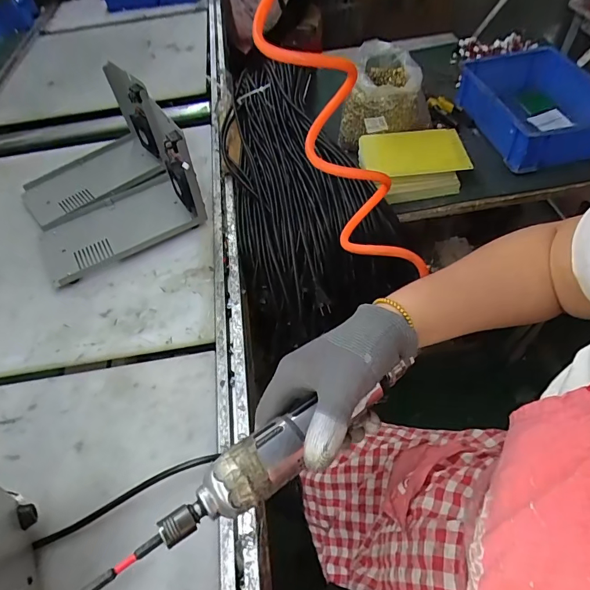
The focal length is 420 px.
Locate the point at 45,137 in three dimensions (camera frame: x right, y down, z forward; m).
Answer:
(-0.598, -0.377, 0.997)

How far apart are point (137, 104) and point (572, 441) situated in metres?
0.768

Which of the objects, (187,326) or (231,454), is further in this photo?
(187,326)

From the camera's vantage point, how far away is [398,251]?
36.3 centimetres

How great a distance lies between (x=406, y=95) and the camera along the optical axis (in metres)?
0.722

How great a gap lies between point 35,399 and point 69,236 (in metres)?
0.291

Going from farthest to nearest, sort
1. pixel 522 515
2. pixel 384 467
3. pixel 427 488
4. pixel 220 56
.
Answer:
pixel 220 56 > pixel 384 467 > pixel 427 488 > pixel 522 515

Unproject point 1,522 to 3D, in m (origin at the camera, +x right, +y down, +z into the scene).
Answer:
(-0.297, 0.230, 0.422)

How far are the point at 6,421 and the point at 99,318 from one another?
0.575ft

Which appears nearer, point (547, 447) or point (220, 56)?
point (547, 447)

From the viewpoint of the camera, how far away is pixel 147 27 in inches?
44.73

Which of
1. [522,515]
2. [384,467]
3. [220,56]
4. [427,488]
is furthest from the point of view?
[220,56]

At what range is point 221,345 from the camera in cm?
58.3

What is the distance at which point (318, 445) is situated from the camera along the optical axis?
0.265m

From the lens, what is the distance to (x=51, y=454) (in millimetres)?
511

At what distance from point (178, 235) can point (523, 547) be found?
645mm

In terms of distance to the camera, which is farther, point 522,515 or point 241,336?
point 241,336

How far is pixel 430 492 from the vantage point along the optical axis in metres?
0.429

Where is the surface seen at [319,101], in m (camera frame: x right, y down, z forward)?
(0.059, -0.459, 0.990)

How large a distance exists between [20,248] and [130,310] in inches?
9.93

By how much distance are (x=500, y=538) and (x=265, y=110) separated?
0.799m

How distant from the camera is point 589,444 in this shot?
209mm

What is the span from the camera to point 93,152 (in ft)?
2.733
